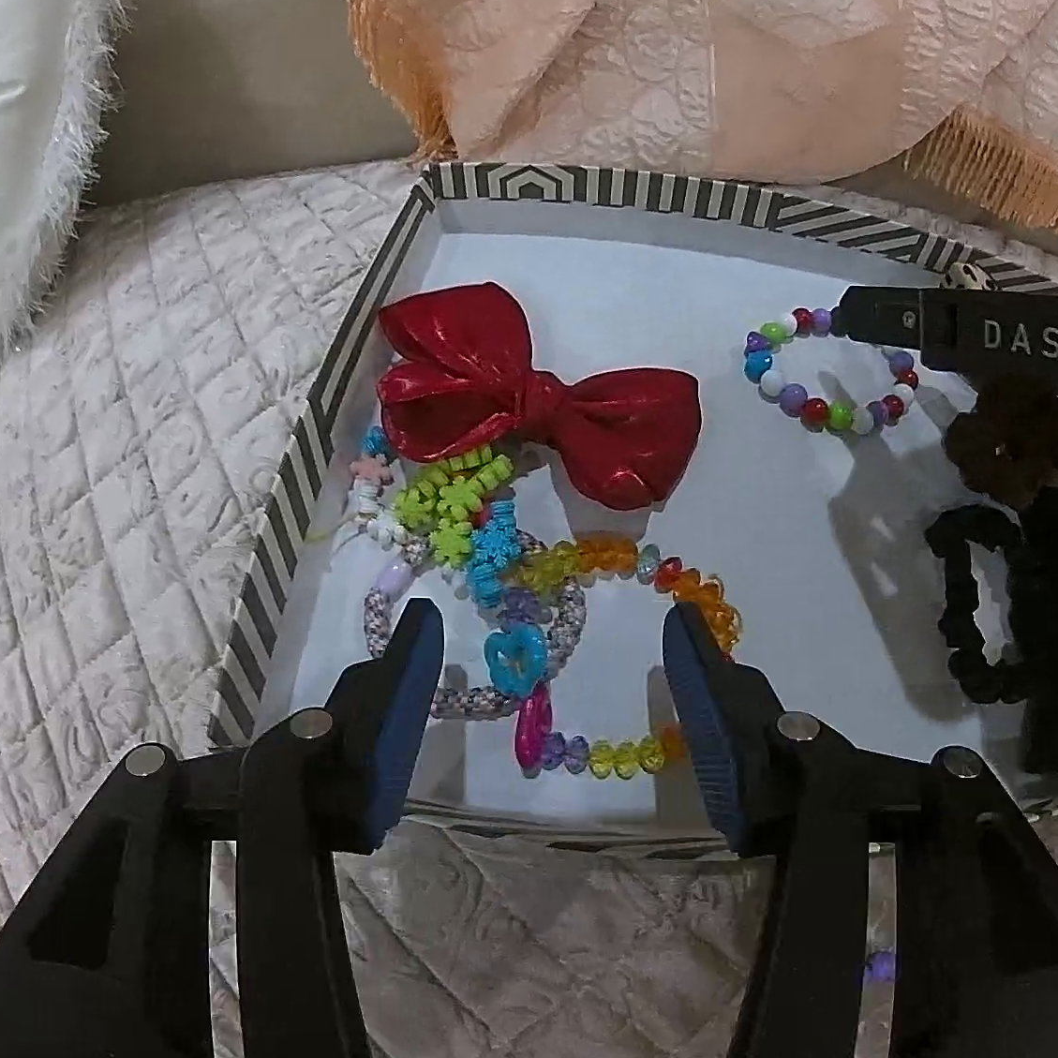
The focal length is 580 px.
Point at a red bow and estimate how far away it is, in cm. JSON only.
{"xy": [466, 384], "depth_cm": 15.7}
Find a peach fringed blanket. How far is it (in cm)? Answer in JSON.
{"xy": [794, 25], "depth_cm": 19.2}
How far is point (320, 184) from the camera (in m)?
0.295
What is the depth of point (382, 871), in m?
0.126
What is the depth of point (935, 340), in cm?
10.5
